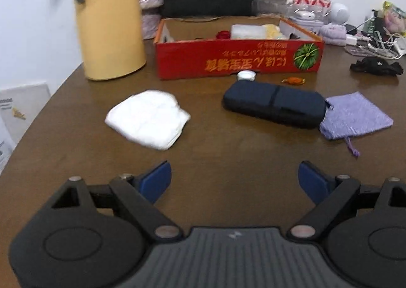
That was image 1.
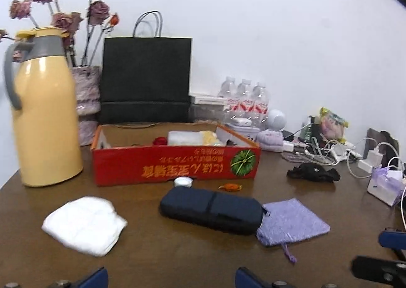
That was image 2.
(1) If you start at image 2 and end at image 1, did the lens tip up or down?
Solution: Down.
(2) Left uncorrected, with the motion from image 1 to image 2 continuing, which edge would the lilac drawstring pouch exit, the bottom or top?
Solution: Bottom.
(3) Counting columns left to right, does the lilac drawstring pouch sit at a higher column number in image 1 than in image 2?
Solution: Yes.
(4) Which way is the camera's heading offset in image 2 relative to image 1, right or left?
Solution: Right.
